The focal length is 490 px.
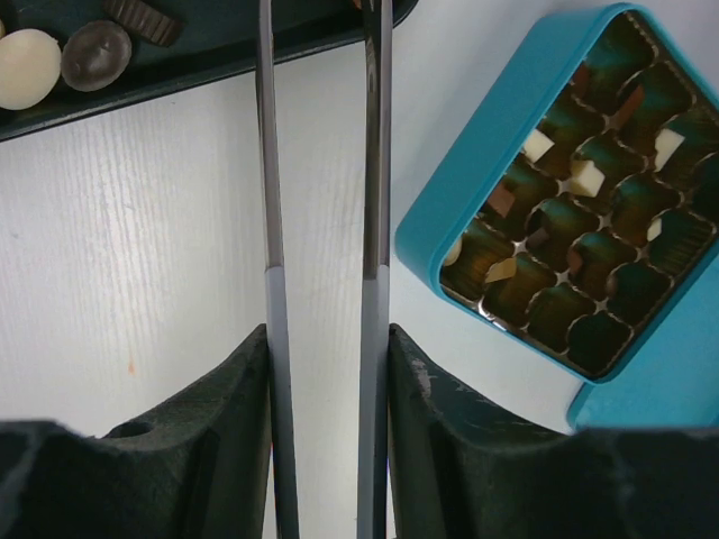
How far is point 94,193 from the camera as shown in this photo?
25.6 centimetres

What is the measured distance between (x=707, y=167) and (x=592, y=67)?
112 mm

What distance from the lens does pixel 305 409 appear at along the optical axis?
349 mm

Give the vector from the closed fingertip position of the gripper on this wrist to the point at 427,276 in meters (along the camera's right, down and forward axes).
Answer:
(0.047, -0.015, 0.127)

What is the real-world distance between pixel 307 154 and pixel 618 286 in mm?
226

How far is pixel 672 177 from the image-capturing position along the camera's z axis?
324 mm

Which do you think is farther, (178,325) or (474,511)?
(178,325)

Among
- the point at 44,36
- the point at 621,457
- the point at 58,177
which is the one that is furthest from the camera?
the point at 58,177

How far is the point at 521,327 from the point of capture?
31.5 cm

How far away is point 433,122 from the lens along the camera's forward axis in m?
0.30

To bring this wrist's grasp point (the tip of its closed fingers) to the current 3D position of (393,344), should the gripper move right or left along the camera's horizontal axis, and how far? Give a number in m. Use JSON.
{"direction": "right", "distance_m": 0.018}

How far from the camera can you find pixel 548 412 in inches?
16.84

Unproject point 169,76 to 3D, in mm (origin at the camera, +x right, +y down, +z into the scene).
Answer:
(-92, -93, 229)

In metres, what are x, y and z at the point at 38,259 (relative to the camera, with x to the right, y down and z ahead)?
(-0.178, -0.005, 0.259)

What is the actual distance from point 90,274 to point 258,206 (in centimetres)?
10.4

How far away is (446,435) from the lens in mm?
68

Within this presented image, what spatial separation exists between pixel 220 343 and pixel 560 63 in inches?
10.02

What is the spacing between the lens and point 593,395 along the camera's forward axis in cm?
43.0

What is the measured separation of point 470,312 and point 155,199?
191 millimetres

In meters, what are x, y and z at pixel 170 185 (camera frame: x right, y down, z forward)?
(-0.106, -0.047, 0.266)

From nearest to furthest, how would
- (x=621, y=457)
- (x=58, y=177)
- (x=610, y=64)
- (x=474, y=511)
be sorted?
(x=621, y=457) < (x=474, y=511) < (x=58, y=177) < (x=610, y=64)

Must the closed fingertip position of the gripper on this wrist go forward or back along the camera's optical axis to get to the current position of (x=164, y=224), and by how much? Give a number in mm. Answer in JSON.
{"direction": "forward", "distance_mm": 124}

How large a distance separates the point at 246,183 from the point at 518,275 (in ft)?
0.59

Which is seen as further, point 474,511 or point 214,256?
point 214,256

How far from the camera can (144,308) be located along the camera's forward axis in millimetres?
287

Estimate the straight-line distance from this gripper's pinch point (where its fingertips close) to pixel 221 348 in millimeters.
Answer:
184

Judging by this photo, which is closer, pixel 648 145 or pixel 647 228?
pixel 648 145
